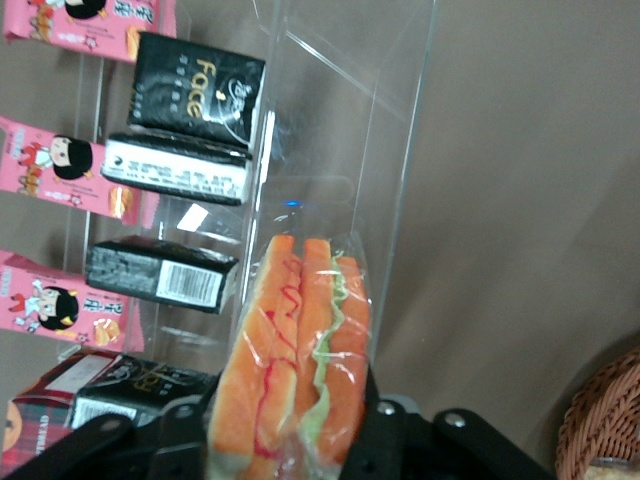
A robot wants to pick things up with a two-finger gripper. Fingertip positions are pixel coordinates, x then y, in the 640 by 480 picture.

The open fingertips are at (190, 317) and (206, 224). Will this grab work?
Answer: Yes

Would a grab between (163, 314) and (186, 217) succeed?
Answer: Yes

